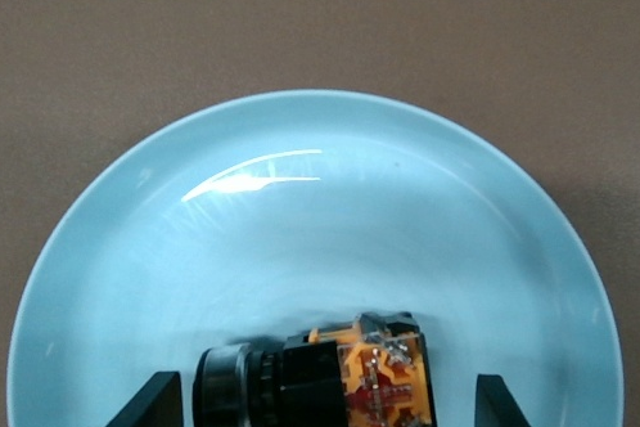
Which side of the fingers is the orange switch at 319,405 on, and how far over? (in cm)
Left by 0.1 cm
